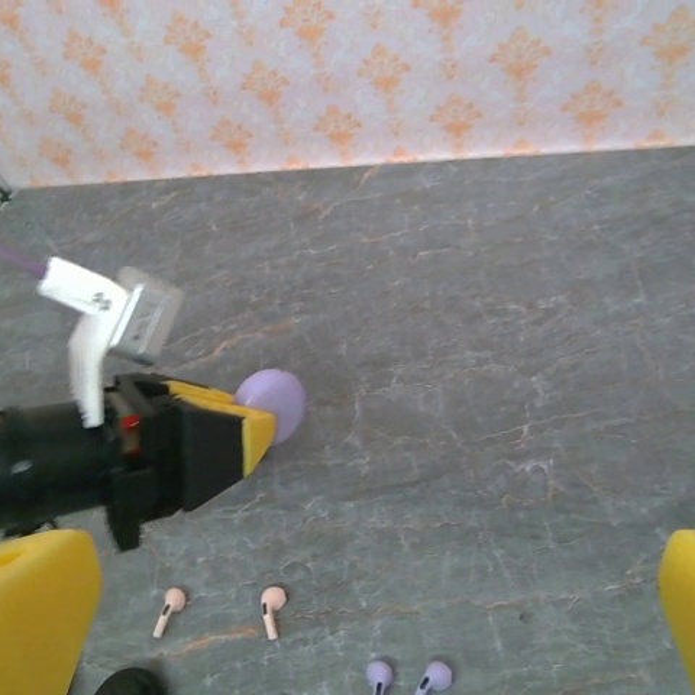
Along the tool axis, the round lavender disc at <275, 391> sits beyond the tool tip by 0.227 meters.
To line the gripper up with the earbud at <175, 600>, it needs to move 0.142 meters left.
In the end effector frame, the vertical misalignment between the approach axis and the earbud at <175, 600> is 0.264 meters down.
Taken left-right from the claw, the round lavender disc at <275, 391> is located 0.061 meters left.
